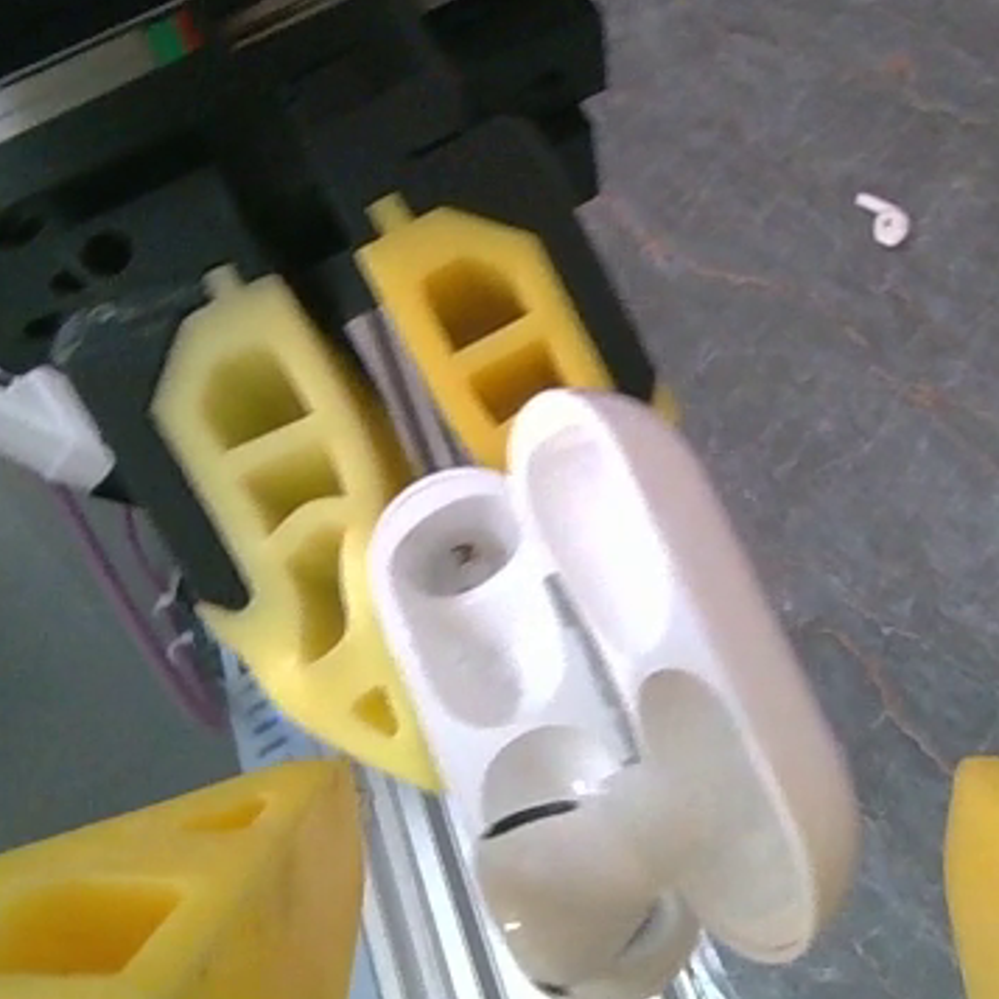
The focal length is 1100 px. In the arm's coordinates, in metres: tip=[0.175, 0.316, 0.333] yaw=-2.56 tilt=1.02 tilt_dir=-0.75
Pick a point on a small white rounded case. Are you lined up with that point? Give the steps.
Small white rounded case: at (631, 742)
Spot straight below the gripper: (715, 836)
Error right in the picture ≈ -0.010 m
Error up in the picture ≈ 0.010 m
Picture right, in the arm's axes = (cos(yaw), sin(yaw)) = (cos(-2.56), sin(-2.56)) = (-0.836, -0.549)
Picture up, in the arm's axes = (-sin(yaw), cos(yaw)) = (0.549, -0.836)
Move = error right × picture right + error up × picture up = -0.010 × (-0.836, -0.549) + 0.010 × (0.549, -0.836) = (0.014, -0.003) m
Goal = tip + move = (0.175, 0.316) + (0.014, -0.003) = (0.189, 0.313) m
Length of the move = √(0.014² + (-0.003)²) = 0.014 m
Lined up (within 0.02 m)? 0.014 < 0.02, so yes
